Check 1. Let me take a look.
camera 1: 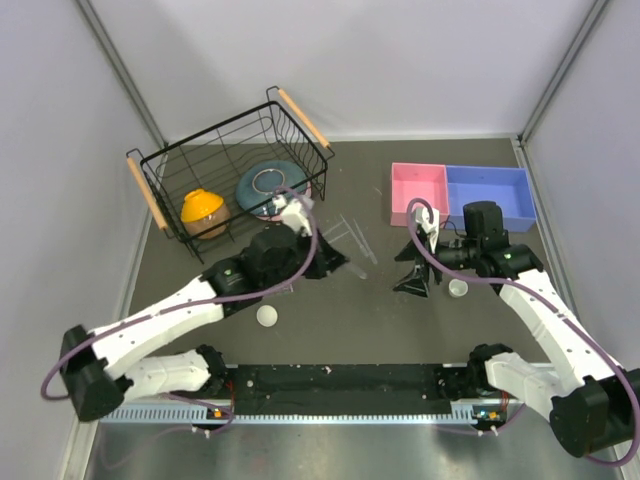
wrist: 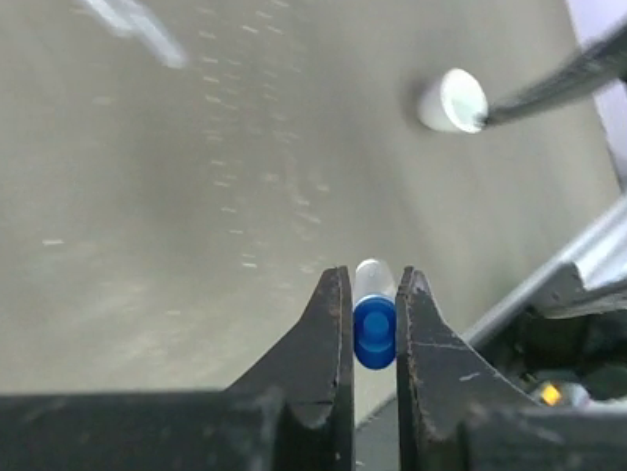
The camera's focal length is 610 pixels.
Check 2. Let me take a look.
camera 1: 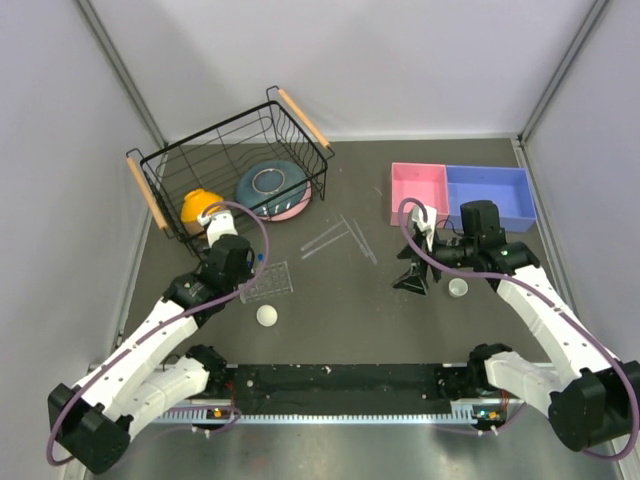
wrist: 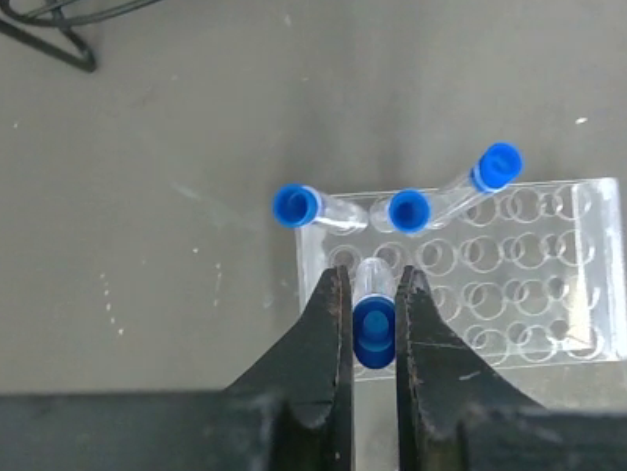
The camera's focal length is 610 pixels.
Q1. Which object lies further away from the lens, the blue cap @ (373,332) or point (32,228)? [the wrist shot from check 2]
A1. point (32,228)

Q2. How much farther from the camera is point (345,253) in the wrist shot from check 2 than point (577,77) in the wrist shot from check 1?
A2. 4.5 centimeters

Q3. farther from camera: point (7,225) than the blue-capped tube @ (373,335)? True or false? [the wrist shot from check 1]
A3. true

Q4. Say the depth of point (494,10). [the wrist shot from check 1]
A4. 54.3 centimeters

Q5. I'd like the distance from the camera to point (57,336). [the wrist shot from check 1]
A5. 31.8 centimeters

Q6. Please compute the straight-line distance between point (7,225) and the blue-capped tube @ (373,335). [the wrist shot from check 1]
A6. 25.9 centimeters

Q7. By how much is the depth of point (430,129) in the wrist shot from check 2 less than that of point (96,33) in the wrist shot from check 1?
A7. 5.8 centimeters

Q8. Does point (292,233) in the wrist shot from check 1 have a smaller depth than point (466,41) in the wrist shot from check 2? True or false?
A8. false

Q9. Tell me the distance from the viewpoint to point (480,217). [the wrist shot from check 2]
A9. 27.4 centimeters

